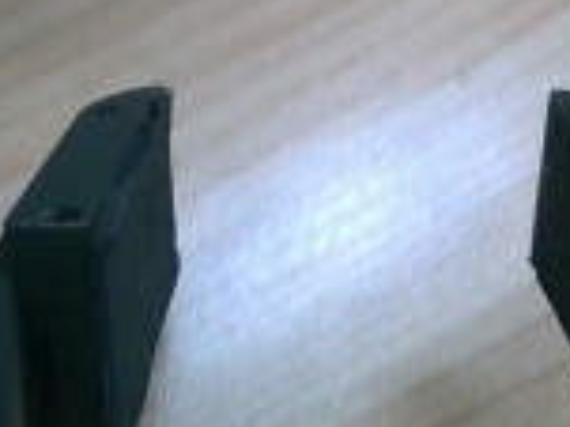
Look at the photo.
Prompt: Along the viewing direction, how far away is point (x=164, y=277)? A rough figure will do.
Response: 10 cm

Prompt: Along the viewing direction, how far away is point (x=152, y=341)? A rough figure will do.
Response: 9 cm

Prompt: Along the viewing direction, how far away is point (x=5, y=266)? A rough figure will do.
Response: 8 cm

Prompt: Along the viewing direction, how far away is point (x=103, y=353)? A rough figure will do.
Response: 8 cm

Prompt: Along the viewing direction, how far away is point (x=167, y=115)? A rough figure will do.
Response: 10 cm

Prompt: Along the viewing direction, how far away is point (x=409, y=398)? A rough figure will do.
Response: 11 cm

